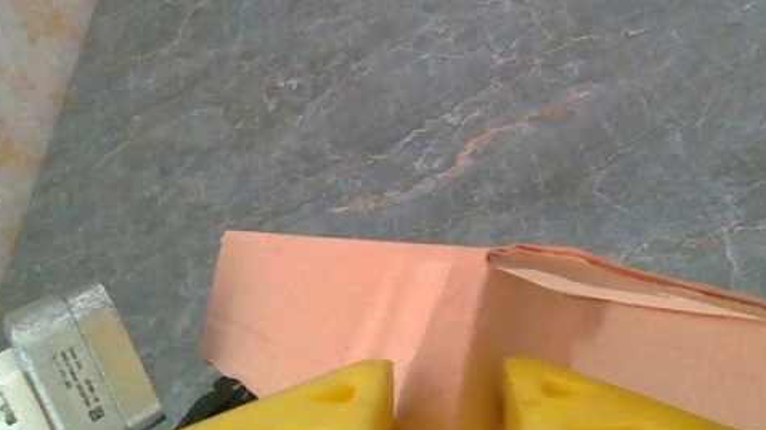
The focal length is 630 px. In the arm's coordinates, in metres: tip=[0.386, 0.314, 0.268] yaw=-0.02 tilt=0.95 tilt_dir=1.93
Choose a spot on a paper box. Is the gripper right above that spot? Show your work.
Paper box: at (463, 409)
Where the gripper would land: (447, 384)
Gap right in the picture ≈ 0.005 m
Gap up in the picture ≈ -0.004 m
Picture right, in the arm's axes = (cos(yaw), sin(yaw)) = (cos(-0.02), sin(-0.02)) = (1.000, -0.020)
Picture up, in the arm's axes = (-sin(yaw), cos(yaw)) = (0.020, 1.000)
Move = gap right × picture right + gap up × picture up = 0.005 × (1.000, -0.020) + (-0.004) × (0.020, 1.000) = (0.005, -0.004) m
New position = tip + move = (0.386, 0.314) + (0.005, -0.004) = (0.391, 0.310) m
Distance to move = √(0.005² + (-0.004)²) = 0.006 m
Lined up (within 0.02 m)? 0.006 < 0.02, so yes
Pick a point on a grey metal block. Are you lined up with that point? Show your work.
Grey metal block: at (76, 373)
Where the gripper would land: (447, 384)
Gap right in the picture ≈ -0.111 m
Gap up in the picture ≈ 0.005 m
Picture right, in the arm's axes = (cos(yaw), sin(yaw)) = (cos(-0.02), sin(-0.02)) = (1.000, -0.020)
Picture up, in the arm's axes = (-sin(yaw), cos(yaw)) = (0.020, 1.000)
Move = gap right × picture right + gap up × picture up = -0.111 × (1.000, -0.020) + 0.005 × (0.020, 1.000) = (-0.111, 0.007) m
New position = tip + move = (0.386, 0.314) + (-0.111, 0.007) = (0.275, 0.321) m
Distance to move = √((-0.111)² + 0.007²) = 0.111 m
Lined up (within 0.02 m)? 0.111 ≥ 0.02, so no
